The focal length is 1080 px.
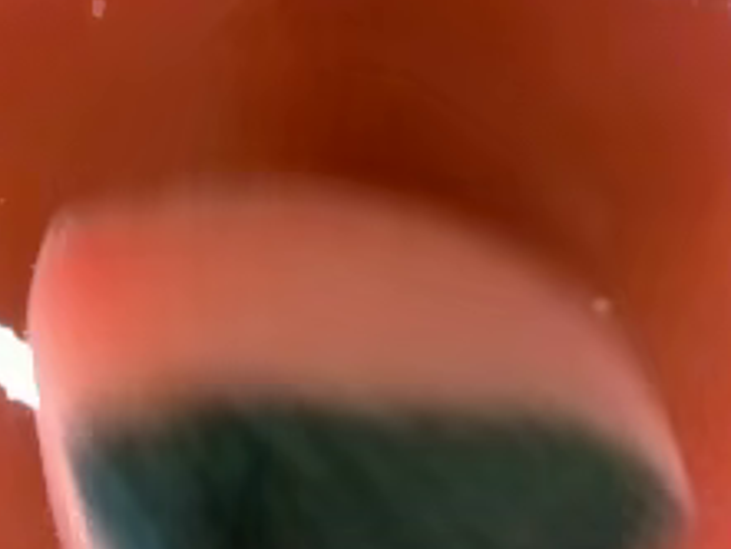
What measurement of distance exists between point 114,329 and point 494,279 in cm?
4.0

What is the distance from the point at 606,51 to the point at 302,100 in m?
0.03

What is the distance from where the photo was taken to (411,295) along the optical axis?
110mm

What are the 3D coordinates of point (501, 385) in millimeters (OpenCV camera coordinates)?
(14, 12, 112)

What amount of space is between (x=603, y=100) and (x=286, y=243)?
34 millimetres

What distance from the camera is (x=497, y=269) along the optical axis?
110 millimetres

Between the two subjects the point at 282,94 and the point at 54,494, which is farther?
the point at 54,494

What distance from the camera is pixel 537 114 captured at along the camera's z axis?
105 mm

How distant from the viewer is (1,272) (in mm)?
117

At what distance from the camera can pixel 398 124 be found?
0.350 feet

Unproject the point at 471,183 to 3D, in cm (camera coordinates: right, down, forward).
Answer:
(1.0, -0.9, 10.8)

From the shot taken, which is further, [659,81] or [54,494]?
[54,494]

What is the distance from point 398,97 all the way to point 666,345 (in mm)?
38

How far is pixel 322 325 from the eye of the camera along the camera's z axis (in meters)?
0.11

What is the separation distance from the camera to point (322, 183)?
0.11m

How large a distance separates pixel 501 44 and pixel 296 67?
20 mm

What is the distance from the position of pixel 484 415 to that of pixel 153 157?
0.04m

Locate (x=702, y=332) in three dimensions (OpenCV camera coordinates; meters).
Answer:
(0.035, 0.006, 0.113)

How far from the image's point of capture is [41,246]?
0.379ft

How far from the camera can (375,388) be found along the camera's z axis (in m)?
0.11
